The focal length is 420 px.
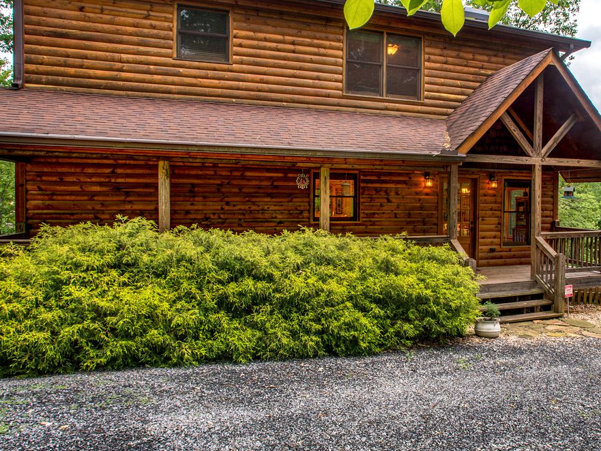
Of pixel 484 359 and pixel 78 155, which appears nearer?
pixel 484 359

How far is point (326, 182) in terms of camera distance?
8.06 m

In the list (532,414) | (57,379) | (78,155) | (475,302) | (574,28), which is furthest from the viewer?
(574,28)

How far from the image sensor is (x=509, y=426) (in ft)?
12.9

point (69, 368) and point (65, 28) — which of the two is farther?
point (65, 28)

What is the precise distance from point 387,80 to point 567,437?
27.6 ft

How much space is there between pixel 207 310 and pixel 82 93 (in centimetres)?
562

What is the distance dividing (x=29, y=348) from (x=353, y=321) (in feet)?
12.7

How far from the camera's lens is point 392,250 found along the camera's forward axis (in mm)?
7349

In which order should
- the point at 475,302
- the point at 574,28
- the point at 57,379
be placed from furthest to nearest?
the point at 574,28 → the point at 475,302 → the point at 57,379

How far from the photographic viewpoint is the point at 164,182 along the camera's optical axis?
299 inches

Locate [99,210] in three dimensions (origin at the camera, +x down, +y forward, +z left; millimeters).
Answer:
(-360, 9240, 4057)

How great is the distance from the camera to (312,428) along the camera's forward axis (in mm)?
4010

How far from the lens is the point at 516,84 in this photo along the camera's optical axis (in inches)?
297

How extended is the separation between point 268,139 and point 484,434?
5.69 meters

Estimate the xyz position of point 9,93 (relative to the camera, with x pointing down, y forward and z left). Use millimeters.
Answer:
(-2512, 8423, 5379)

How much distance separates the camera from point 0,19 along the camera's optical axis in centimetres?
1595

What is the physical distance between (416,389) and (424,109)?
7441mm

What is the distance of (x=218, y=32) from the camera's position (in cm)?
934

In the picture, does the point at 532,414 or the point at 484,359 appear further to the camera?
the point at 484,359

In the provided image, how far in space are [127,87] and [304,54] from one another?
12.7 feet

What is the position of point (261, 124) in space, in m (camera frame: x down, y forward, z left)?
(-2.05, 8.45, 0.73)

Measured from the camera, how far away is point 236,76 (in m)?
9.41
